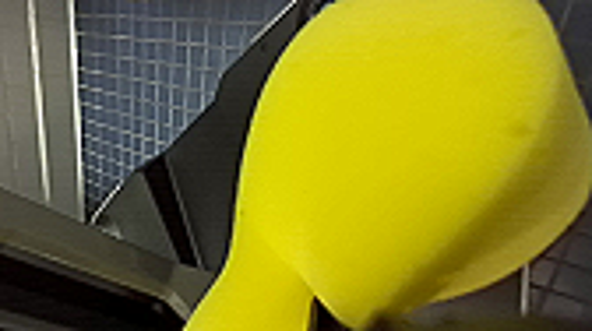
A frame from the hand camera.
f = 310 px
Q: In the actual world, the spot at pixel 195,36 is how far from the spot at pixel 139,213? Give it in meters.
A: A string stretched from the spot at pixel 195,36 to the spot at pixel 139,213 would measure 0.456 meters.
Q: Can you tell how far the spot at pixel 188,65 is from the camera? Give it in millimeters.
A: The spot at pixel 188,65 appears at a camera distance of 761 millimeters.
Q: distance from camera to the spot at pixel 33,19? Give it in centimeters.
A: In this image, the depth of the spot at pixel 33,19 is roughly 87.3 centimeters.
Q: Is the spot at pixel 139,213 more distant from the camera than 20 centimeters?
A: yes
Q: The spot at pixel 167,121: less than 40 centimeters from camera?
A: no
